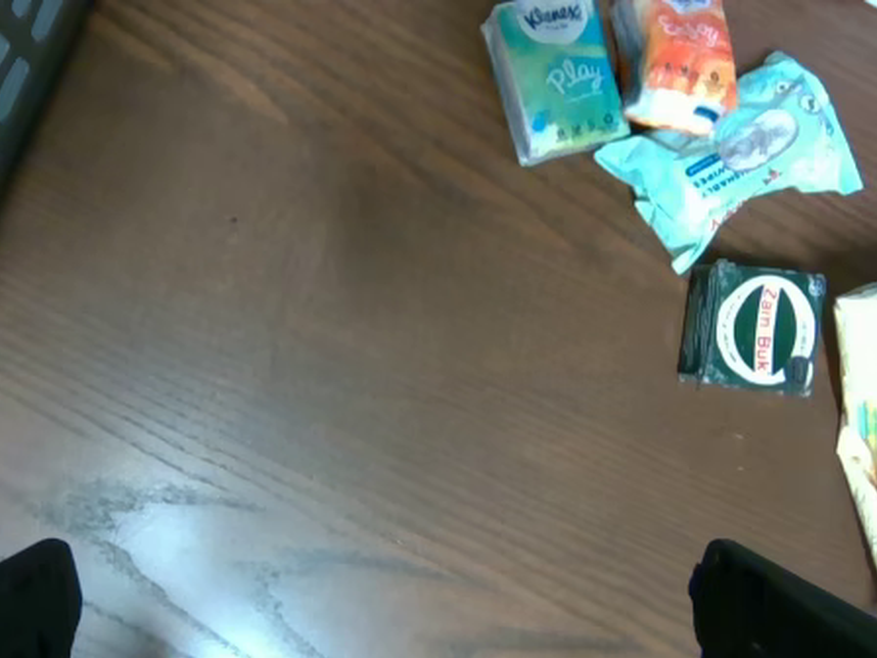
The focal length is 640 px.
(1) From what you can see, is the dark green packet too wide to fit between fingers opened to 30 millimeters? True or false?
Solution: true
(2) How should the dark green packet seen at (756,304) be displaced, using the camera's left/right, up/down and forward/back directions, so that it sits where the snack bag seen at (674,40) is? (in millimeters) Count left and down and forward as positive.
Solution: [57, -118, -34]
